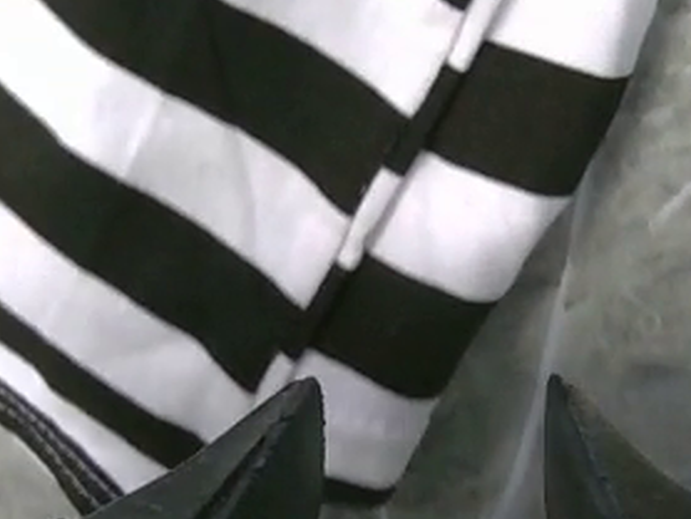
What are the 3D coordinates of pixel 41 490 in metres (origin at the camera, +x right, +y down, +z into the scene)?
(-0.072, 0.055, 0.241)

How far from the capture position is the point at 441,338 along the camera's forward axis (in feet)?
0.511

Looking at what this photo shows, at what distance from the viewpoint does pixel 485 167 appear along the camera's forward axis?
0.147 m

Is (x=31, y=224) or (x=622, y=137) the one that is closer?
(x=622, y=137)

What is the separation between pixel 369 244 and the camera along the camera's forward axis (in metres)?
0.159

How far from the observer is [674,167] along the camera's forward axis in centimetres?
14.6

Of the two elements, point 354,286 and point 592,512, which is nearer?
point 592,512

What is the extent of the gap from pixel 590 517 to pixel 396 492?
0.096m

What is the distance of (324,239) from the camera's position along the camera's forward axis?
0.535 feet

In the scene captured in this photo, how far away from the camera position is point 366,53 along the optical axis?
0.151m

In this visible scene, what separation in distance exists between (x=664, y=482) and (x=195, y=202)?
0.099 metres

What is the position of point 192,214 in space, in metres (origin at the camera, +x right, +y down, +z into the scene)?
(-0.026, -0.008, 0.173)

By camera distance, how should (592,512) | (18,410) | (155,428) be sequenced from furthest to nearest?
(18,410)
(155,428)
(592,512)

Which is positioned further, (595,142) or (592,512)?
(595,142)

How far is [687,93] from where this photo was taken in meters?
0.143

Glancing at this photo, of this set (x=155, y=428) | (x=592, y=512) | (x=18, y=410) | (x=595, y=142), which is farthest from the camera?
(x=18, y=410)

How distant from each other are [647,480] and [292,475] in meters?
0.047

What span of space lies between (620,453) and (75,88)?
11.2 cm

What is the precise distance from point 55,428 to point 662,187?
143mm

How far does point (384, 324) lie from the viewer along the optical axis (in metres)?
0.160

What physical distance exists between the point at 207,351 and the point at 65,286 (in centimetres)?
3.0

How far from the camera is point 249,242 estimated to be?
17.0 cm

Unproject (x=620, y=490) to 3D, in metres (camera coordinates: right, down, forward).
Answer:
(0.028, 0.024, 0.097)
